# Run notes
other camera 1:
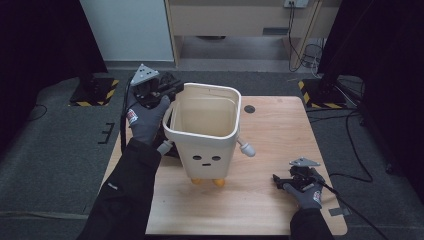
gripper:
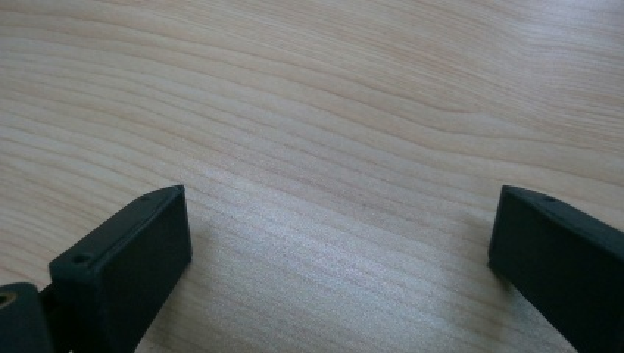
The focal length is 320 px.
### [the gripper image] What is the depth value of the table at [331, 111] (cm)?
12.4 centimeters

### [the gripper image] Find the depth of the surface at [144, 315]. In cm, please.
6.7 centimeters

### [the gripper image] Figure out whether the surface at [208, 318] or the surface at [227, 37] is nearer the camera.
the surface at [208, 318]

